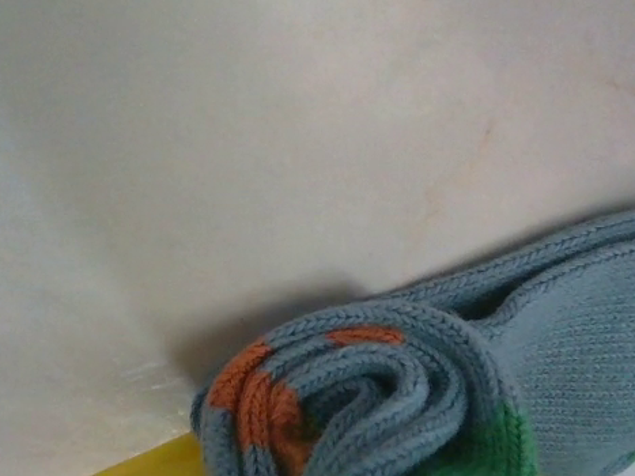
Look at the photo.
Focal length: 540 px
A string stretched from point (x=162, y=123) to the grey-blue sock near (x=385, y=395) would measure 1.7 inches.
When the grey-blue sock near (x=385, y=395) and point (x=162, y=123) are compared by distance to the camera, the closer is point (x=162, y=123).
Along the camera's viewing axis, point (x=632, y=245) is 3.3 inches out.
